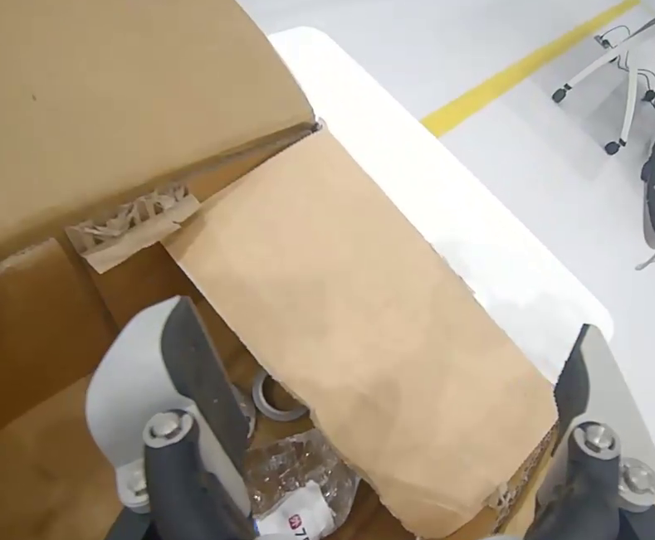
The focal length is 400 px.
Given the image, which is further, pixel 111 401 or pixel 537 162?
pixel 537 162

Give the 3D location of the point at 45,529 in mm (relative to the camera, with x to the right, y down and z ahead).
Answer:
(-177, 161, 246)

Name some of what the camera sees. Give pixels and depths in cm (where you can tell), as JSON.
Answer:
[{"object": "box", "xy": [38, 89], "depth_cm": 19.8}, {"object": "grey ring", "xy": [275, 395]}, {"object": "crumpled clear plastic bag", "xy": [297, 479]}]

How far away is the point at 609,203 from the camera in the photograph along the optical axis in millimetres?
1797

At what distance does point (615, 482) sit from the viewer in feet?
0.21

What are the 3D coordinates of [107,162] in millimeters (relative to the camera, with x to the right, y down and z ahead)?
(-100, -48, 198)

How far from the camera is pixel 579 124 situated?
6.715 ft

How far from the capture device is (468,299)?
23.1 centimetres

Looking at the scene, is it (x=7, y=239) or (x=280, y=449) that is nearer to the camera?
(x=7, y=239)

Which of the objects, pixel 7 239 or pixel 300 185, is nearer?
pixel 7 239

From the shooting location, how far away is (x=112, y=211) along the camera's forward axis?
0.20m

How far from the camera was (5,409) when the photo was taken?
0.851 feet

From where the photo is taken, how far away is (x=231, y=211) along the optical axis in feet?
0.78

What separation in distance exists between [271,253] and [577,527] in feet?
0.65

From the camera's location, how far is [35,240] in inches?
7.23

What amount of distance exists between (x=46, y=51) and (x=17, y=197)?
76 millimetres

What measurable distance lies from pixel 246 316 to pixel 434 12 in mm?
2473

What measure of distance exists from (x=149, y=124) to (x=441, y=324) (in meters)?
0.18
